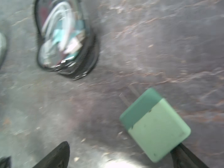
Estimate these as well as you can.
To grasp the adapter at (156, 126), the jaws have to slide right.
